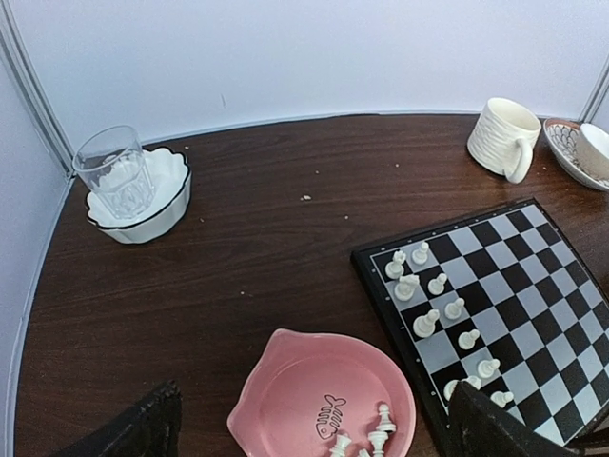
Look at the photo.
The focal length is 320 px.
For this image, is point column 516, row 26 less than 1000 millimetres away from the camera?
A. Yes
B. No
A.
Give the depth of point column 395, row 349 relative to the camera.
A. 777 millimetres
B. 267 millimetres
C. 157 millimetres
D. 456 millimetres
B.
Point column 89, row 301 vs point column 454, row 433, which is nearer the lens?
A. point column 89, row 301
B. point column 454, row 433
B.
point column 310, row 147 or point column 392, row 424 nearer to camera
A. point column 310, row 147
B. point column 392, row 424
B.
From the viewpoint of this shot, is point column 376, row 249 under 230 millimetres away?
A. No
B. Yes
A.
